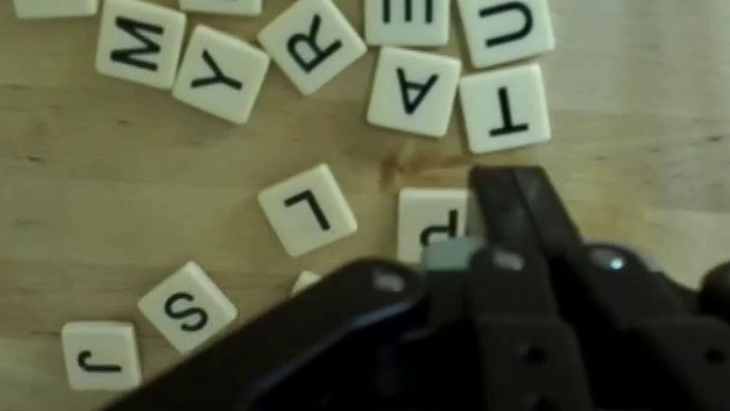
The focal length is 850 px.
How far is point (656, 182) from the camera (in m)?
0.202
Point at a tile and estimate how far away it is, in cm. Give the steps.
Location: (313, 44)
Endpoints: (279, 68), (343, 16)
Size in the image = sqrt((343 - 279)^2 + (68 - 16)^2) = 82 px
Actual size: about 1.9 cm
Depth = focal length * actual size / size in the image = 850 * 1.9 / 82 = 19.7 cm
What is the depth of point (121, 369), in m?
0.222
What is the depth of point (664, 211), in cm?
20.4
